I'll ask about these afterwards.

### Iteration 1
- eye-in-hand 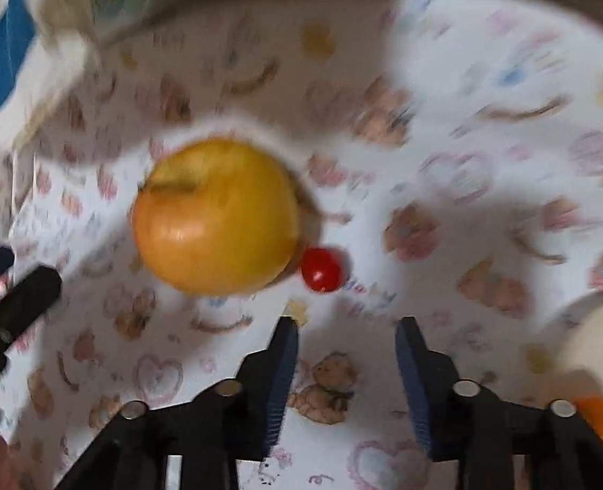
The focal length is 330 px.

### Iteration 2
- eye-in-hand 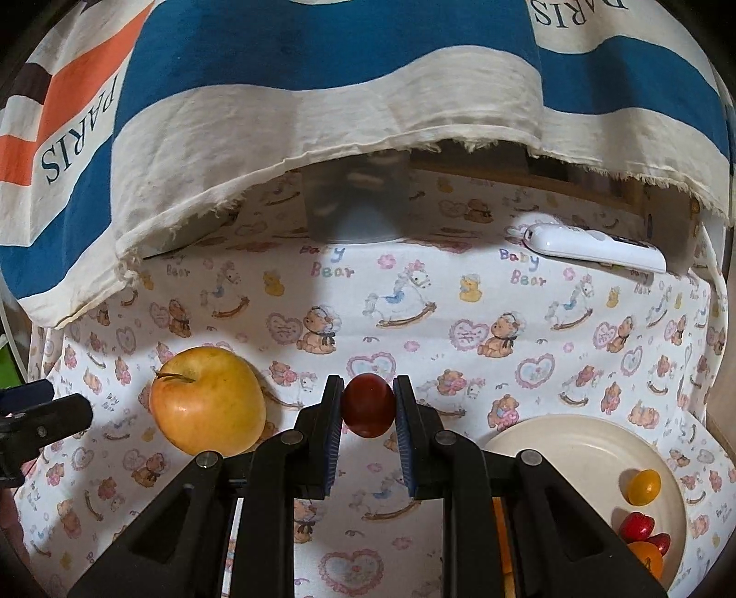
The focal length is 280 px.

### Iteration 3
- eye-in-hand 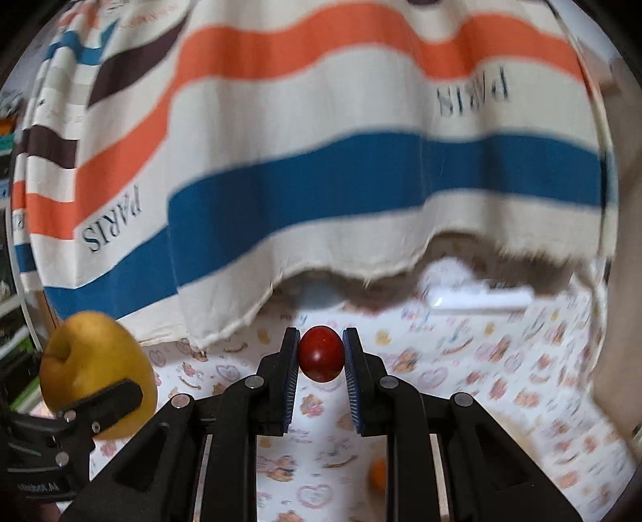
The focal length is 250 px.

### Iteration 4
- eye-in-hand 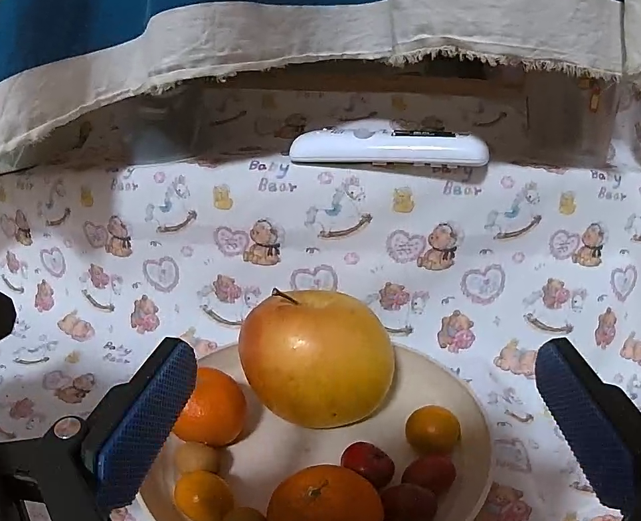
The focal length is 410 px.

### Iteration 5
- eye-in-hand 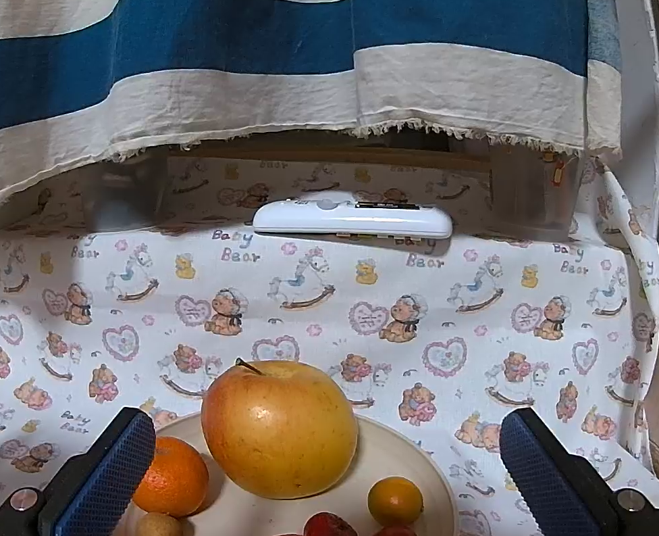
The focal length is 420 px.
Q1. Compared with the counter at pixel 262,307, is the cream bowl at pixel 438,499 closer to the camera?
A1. yes

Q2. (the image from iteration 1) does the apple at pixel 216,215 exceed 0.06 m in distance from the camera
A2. yes

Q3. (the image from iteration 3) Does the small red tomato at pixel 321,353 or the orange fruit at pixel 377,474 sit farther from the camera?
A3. The orange fruit is more distant.

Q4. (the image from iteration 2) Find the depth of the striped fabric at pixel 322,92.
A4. I'd estimate 0.116 m.

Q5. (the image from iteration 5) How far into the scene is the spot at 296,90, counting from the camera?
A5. Depth: 0.311 m.

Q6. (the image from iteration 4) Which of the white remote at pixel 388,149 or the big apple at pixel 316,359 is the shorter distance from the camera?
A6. The big apple is nearer the lens.

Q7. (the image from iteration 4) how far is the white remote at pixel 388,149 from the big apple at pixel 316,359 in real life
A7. Approximately 0.147 m.

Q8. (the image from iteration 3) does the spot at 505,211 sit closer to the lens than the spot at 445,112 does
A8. yes

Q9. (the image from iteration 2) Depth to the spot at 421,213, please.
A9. It's 0.259 m away.

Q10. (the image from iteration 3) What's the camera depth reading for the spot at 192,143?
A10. I'd say 0.136 m.

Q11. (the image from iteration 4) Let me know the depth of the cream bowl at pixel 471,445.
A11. I'd estimate 0.194 m.

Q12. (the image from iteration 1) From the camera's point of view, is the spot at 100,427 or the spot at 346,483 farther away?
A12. The spot at 100,427 is further away.

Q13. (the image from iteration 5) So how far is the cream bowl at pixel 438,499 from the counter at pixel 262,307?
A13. approx 0.181 m

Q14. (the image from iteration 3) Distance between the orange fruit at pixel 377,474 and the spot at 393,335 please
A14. My estimate is 0.149 m.

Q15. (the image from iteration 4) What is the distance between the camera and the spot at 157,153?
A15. Depth: 0.314 m.

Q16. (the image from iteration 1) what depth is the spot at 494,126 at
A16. 0.121 m or so.

